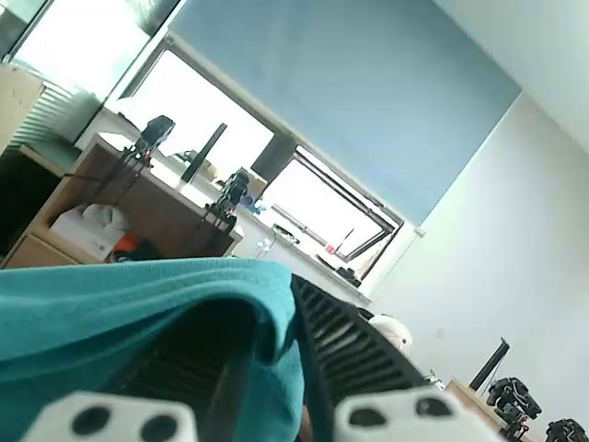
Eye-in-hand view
Which is further into the scene, the surface at (265, 190) or the surface at (243, 315)? The surface at (265, 190)
What's the z-distance of the surface at (546, 26) from the camera? A rough figure will do. About 2.0m
Between the surface at (546, 247) and the surface at (182, 223), what's closest to the camera? The surface at (182, 223)
Find the depth of the surface at (541, 182). A rough figure will do. About 2.5m
